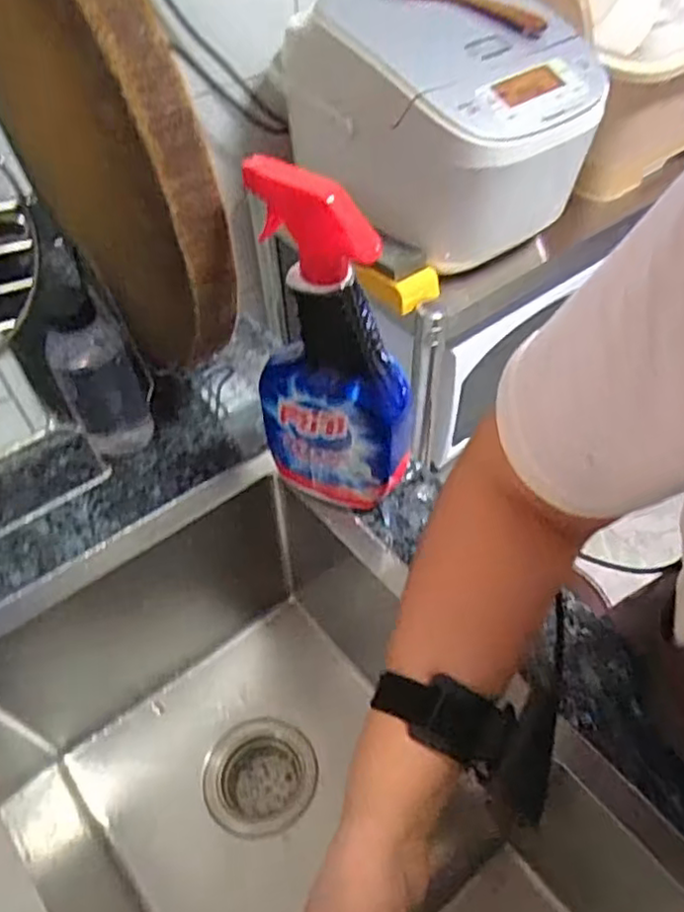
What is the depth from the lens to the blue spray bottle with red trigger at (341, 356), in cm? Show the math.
Edge pixels: (320, 175), (346, 509)
Actual size across the view ≈ 25.5 cm
Size in the image = √((346 − 320)² + (509 − 175)²) = 335 px
Focal length ≈ 670 px
Distance from the camera = focal length × actual size ÷ size in the image = 670 × 25.5 ÷ 335 = 51.0 cm
